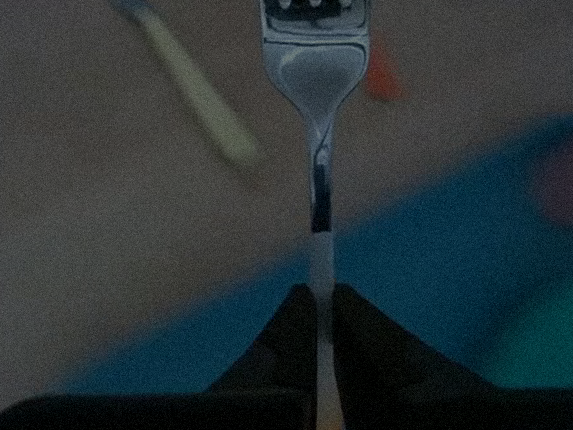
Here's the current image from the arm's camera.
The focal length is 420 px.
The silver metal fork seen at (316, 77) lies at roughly 9.2 centimetres from the camera.
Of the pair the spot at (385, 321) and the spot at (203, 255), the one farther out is the spot at (203, 255).
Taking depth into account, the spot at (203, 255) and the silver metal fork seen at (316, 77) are 18.4 centimetres apart.
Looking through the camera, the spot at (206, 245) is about 26.0 centimetres away.
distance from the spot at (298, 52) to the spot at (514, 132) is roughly 30.8 centimetres
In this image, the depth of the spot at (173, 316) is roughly 24.7 centimetres.
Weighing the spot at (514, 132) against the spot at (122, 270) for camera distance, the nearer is the spot at (122, 270).
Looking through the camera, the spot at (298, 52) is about 9.1 centimetres away.
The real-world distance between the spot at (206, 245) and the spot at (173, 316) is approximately 4.7 centimetres.
